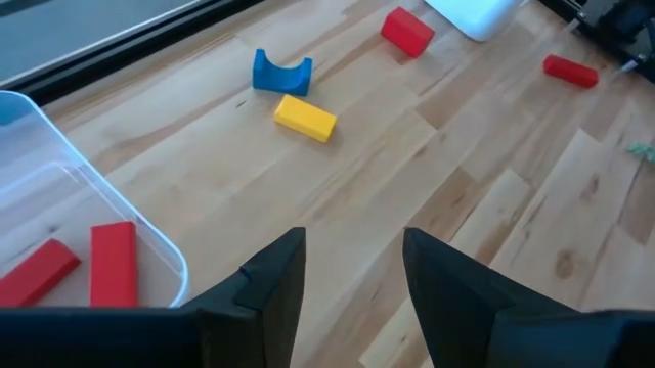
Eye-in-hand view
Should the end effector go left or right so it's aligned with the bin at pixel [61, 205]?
Left.
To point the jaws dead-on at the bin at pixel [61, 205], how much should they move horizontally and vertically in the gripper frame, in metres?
0.236 metres left and 0.054 metres down.
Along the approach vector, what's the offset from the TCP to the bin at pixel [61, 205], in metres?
Roughly 0.157 metres.
